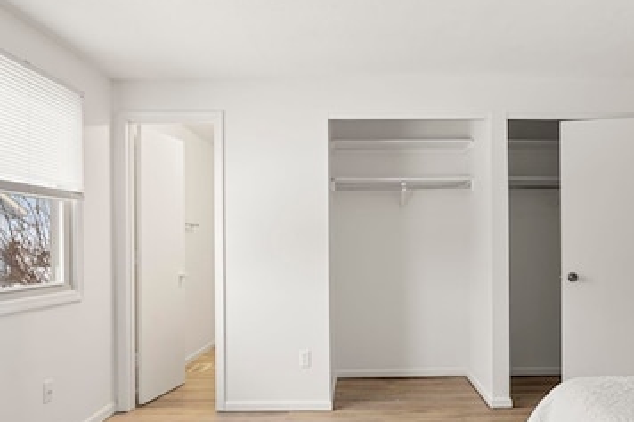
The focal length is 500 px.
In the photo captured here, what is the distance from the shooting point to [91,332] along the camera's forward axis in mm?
3305

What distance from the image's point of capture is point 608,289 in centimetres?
319

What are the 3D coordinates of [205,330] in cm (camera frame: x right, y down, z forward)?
(-116, 128, 543)

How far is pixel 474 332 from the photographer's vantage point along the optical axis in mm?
3945

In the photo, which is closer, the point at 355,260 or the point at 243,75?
the point at 243,75

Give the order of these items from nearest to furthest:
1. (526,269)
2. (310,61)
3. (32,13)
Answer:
(32,13)
(310,61)
(526,269)

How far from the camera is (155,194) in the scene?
3.92 m

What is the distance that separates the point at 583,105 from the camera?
3364mm

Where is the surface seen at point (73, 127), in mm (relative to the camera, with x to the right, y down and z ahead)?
(-1434, -490, 3225)

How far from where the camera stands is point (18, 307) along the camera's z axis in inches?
104

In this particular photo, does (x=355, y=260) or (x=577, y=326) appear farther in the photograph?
(x=355, y=260)

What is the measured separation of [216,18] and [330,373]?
2.32 metres

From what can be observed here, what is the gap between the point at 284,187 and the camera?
355 cm

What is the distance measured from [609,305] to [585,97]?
57.2 inches

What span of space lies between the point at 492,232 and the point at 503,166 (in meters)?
0.46

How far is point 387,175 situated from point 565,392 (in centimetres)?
303

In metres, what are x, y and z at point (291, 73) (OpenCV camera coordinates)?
(-0.15, -0.91, 3.47)

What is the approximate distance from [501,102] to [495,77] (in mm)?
175

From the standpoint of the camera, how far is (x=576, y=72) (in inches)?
129

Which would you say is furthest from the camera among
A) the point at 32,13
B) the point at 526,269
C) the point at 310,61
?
the point at 526,269

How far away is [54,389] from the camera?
9.50 feet

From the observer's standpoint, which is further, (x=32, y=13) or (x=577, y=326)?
(x=577, y=326)

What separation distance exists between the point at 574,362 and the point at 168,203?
3.23 m
